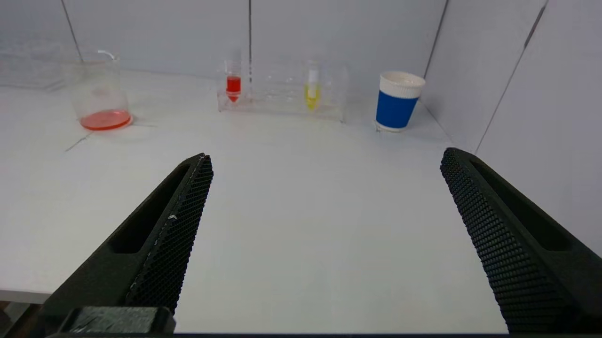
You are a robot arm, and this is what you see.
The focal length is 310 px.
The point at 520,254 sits 7.9 cm from the camera.
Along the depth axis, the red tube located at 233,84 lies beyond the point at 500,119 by 14.2 cm.
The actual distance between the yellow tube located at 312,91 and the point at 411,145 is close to 19.8 cm.
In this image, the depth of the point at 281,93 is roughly 57.5 cm.
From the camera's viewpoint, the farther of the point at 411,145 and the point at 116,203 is the point at 411,145.
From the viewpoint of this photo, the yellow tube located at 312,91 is 55.2 cm away.
